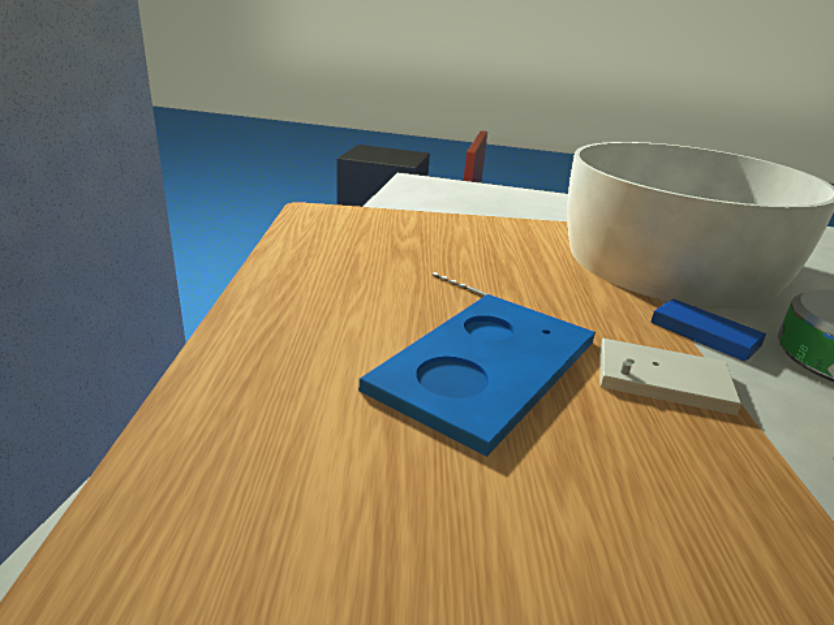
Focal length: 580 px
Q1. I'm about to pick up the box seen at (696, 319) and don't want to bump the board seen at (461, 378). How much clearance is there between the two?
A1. 6 cm.

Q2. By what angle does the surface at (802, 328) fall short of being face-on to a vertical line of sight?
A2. 90°.

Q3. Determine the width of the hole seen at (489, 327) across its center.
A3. 3 cm.

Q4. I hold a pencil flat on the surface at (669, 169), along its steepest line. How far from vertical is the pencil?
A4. 3°.

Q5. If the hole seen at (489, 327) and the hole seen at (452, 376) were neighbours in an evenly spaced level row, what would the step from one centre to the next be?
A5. 6 cm.

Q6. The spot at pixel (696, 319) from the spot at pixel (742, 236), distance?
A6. 7 cm.

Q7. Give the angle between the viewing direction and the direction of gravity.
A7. 62°.

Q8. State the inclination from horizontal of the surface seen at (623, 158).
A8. 88°.

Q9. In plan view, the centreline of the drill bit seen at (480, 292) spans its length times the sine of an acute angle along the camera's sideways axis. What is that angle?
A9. 52°.

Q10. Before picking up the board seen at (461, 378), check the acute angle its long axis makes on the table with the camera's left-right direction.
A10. 54°.

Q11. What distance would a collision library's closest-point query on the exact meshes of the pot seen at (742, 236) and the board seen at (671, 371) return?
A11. 9 cm.

